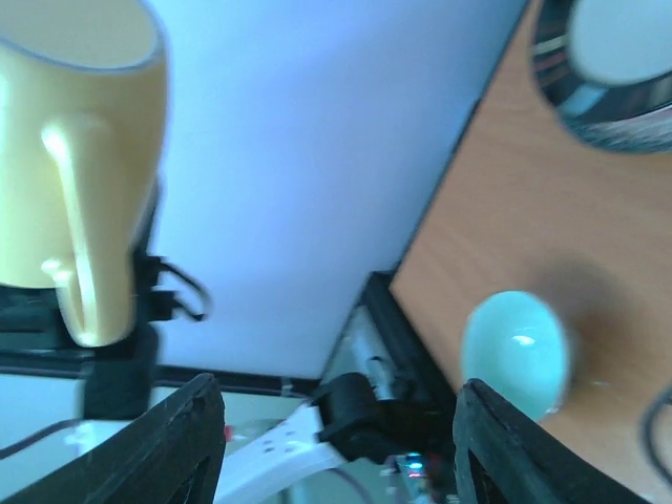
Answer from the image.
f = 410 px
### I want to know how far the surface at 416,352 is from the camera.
around 57.7 cm

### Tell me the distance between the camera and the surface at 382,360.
around 65.5 cm

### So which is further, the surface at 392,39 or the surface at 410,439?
the surface at 392,39

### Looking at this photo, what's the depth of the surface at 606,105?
around 32.8 cm

